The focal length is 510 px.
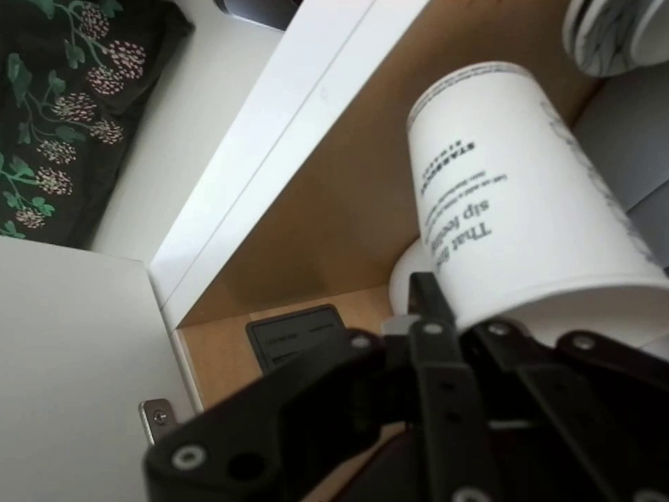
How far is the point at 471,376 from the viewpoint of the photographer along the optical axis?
0.326 ft

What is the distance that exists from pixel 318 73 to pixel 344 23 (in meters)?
0.021

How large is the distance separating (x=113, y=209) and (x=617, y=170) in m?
1.321

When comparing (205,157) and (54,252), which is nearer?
(54,252)

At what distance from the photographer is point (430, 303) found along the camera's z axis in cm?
14.3

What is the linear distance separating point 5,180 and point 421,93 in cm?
131.9

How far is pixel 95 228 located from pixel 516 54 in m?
1.443

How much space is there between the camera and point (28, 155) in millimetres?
1155

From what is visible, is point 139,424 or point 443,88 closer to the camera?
point 443,88

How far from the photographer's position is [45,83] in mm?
1041

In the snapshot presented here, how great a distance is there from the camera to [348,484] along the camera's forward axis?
0.277ft

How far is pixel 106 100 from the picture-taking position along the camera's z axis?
40.62 inches

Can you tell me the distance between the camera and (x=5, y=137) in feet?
3.874

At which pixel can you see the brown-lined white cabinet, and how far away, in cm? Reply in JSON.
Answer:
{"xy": [339, 202], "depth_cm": 26.1}

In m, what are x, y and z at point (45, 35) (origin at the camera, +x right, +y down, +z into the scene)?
(-0.558, -0.418, 0.995)

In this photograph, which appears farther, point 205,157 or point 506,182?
point 205,157

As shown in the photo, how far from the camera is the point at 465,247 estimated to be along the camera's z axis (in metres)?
0.145

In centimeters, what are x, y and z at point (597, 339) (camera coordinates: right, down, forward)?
(6.1, 2.1, 11.8)
